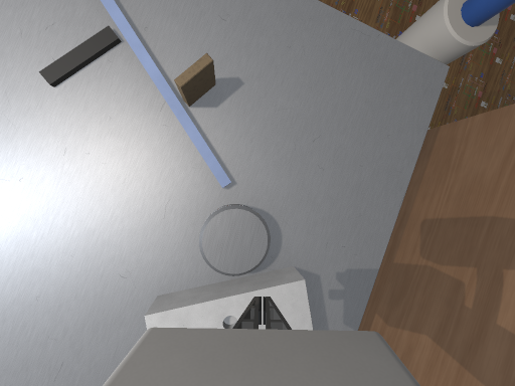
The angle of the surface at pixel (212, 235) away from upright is 90°.
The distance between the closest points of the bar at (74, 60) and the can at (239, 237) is 0.23 m.
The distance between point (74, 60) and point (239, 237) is 0.28 m.
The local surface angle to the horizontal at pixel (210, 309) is 0°.
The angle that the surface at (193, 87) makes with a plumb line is 0°.
